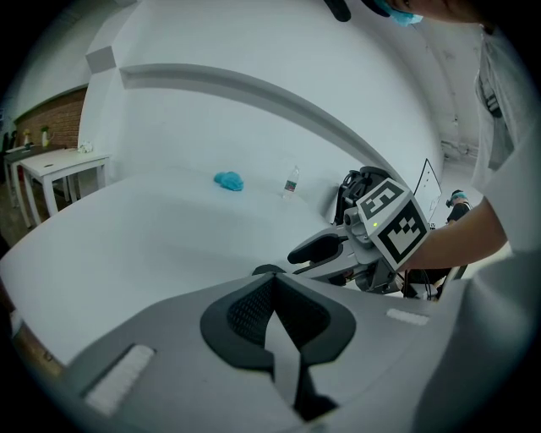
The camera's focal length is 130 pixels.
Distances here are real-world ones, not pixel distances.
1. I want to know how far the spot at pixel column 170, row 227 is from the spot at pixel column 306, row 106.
110.2 centimetres
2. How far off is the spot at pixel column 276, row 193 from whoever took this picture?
90.1 centimetres
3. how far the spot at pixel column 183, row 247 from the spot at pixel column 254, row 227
20.4 centimetres
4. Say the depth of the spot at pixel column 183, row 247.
21.6 centimetres
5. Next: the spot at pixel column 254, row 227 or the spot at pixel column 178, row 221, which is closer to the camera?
The spot at pixel column 178, row 221
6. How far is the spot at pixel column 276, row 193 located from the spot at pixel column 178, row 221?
70.1 centimetres
